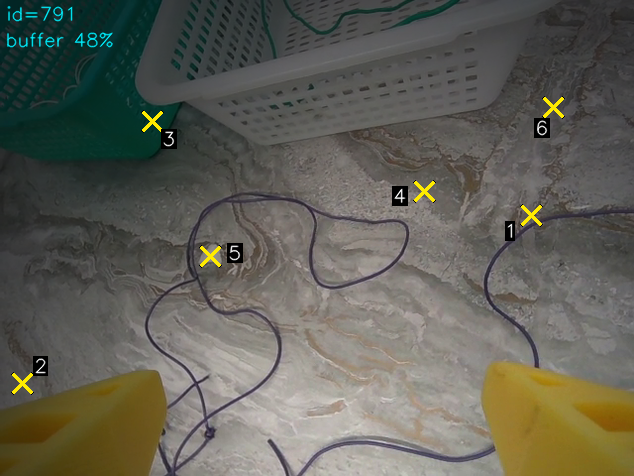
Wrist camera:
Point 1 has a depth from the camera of 9 inches.
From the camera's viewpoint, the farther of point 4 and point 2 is point 2.
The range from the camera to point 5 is 12 inches.
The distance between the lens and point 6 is 10 inches.
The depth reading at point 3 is 14 inches.
